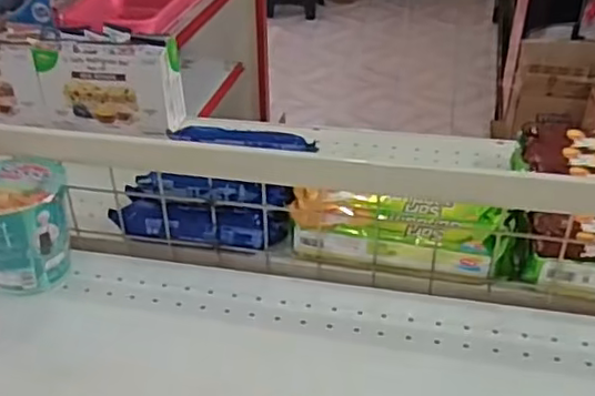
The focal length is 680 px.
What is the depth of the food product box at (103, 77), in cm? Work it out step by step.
Edge pixels: (39, 78), (183, 90)
Actual span ≈ 20.1 cm
Apparent span = √((183 - 39)² + (90 - 78)²) = 144 px
Depth = focal length · actual span / apparent span = 680 · 20.1 / 144 = 94.9 cm
